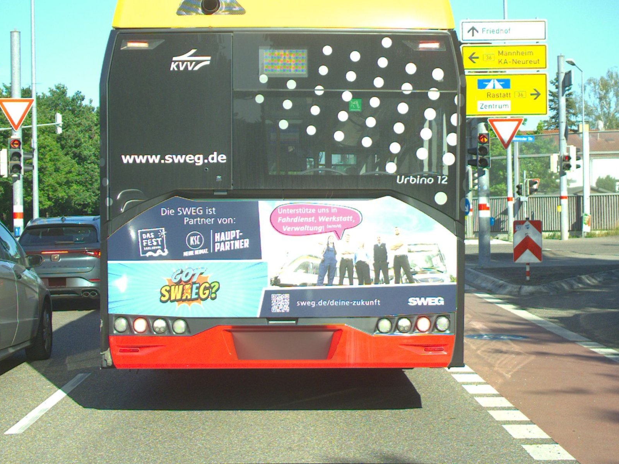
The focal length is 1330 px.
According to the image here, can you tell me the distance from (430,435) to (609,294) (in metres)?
14.6

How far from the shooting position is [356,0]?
359 inches

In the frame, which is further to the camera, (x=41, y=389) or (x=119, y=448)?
(x=41, y=389)

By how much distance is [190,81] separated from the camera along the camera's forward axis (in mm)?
9052

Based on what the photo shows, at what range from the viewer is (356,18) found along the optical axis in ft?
29.7

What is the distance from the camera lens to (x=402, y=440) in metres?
8.78

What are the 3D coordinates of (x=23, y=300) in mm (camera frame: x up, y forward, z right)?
(-608, 11815, -2549)

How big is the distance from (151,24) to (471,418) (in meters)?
3.61

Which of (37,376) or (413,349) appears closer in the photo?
(413,349)

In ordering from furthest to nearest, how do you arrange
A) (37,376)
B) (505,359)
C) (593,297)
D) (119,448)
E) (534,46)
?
1. (534,46)
2. (593,297)
3. (505,359)
4. (37,376)
5. (119,448)

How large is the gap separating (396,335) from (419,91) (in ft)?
5.49

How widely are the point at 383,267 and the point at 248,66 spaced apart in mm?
1646

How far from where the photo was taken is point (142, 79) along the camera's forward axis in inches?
358

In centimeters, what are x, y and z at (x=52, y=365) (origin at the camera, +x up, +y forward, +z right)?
(-130, 1304, -253)

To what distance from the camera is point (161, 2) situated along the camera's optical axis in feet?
30.0

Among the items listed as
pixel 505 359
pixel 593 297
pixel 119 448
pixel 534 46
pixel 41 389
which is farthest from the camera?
pixel 534 46

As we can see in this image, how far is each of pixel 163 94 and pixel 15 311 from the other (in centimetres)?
327

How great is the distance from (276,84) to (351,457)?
2.60 metres

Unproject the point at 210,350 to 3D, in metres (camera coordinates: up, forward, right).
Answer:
(-0.80, 9.09, -0.68)

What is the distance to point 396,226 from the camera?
357 inches

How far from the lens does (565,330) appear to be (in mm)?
16525

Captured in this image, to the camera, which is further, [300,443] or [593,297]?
[593,297]

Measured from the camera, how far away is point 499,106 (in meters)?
30.6
